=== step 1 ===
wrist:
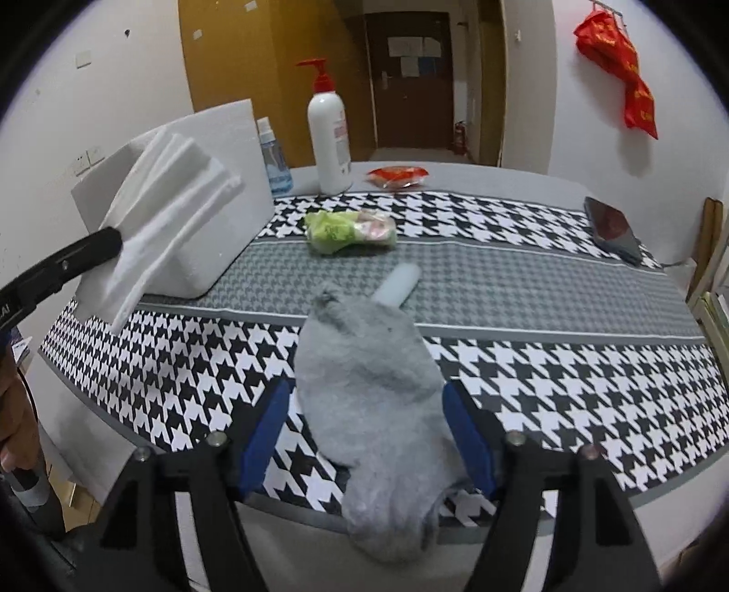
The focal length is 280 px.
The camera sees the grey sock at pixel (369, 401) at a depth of 14.3 centimeters.
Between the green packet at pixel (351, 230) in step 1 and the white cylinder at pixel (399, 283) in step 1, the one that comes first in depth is the white cylinder.
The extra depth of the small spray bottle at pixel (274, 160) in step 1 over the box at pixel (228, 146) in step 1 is 14.6 centimeters.
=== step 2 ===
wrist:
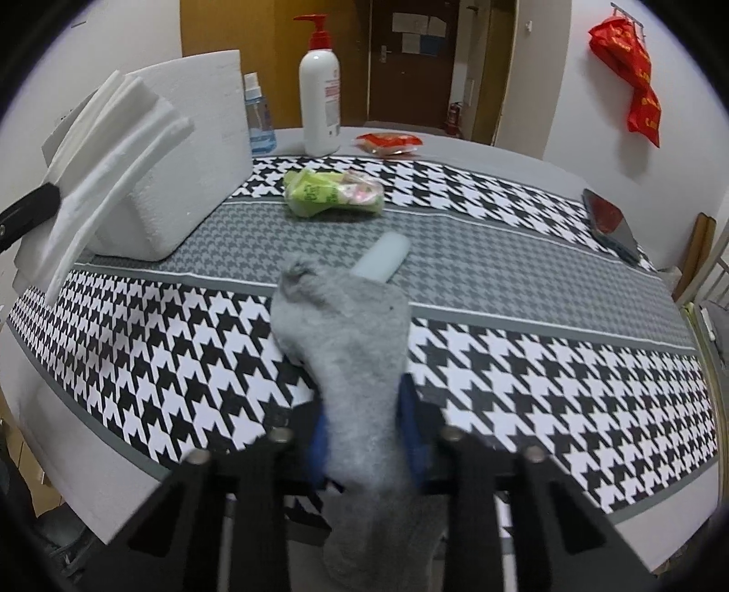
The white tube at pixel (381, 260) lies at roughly 17.3 centimeters from the camera.
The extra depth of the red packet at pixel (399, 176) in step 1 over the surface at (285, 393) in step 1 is 23.3 centimeters.
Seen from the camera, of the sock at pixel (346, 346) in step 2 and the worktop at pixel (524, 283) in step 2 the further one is the worktop.
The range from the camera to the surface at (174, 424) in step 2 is 11.2 centimeters.
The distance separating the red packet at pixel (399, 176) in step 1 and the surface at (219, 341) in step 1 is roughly 29.6 centimeters.
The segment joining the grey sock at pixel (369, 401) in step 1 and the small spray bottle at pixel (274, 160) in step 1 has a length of 38.5 centimeters.
